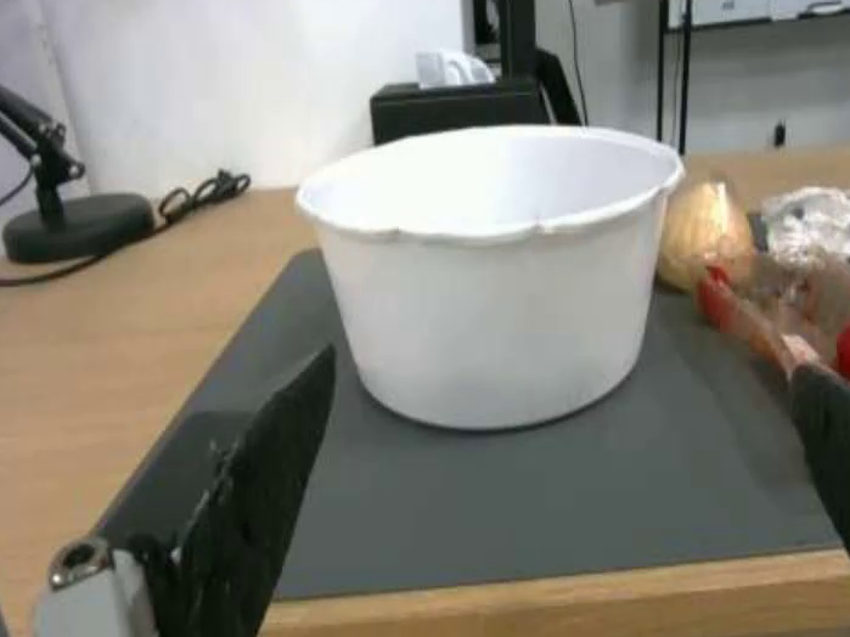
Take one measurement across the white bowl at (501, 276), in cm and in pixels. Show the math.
True size ≈ 17.5 cm
Opposite edges: (334, 290), (653, 265)
Size in the image = sqrt((653 - 334)^2 + (290 - 265)^2) = 320 px
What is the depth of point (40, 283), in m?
0.561
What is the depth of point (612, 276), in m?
0.301
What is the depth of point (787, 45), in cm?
289.9
